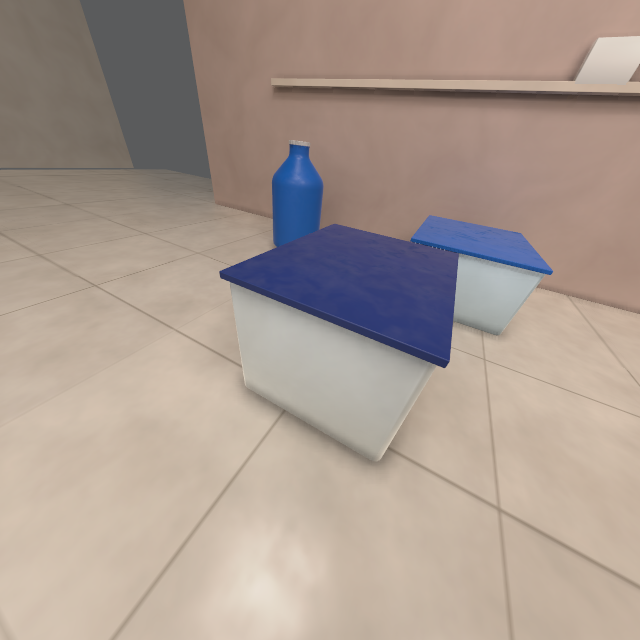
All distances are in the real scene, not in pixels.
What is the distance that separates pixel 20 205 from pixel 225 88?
1.580 metres

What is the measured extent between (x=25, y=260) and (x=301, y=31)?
1754 mm

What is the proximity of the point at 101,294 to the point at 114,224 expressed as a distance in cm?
90.9

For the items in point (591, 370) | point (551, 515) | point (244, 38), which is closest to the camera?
point (551, 515)

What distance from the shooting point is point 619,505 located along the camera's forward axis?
1.457ft

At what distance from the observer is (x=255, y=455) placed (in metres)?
0.450

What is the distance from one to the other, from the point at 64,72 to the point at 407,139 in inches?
159.31

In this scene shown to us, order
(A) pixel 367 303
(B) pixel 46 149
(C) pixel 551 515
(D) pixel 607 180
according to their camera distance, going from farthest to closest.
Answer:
(B) pixel 46 149
(D) pixel 607 180
(C) pixel 551 515
(A) pixel 367 303

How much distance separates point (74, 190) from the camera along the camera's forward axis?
1.976 m

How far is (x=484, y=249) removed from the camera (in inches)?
31.60

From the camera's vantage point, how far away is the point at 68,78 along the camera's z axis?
2.604 m

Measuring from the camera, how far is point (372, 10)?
3.505ft

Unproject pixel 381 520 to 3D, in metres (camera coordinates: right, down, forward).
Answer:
(0.105, 0.343, 0.389)

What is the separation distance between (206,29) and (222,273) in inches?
83.58

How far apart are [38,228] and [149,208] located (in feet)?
2.222

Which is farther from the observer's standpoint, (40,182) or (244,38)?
(40,182)

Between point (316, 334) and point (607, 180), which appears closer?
point (316, 334)

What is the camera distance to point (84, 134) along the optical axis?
2859 millimetres

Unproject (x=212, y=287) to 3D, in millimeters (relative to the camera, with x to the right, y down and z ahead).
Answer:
(-442, -134, 934)

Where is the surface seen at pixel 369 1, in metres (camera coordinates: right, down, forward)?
(0.231, -1.486, 1.059)

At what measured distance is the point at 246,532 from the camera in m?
0.360

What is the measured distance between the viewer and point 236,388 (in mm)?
566

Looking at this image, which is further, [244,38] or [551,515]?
[244,38]
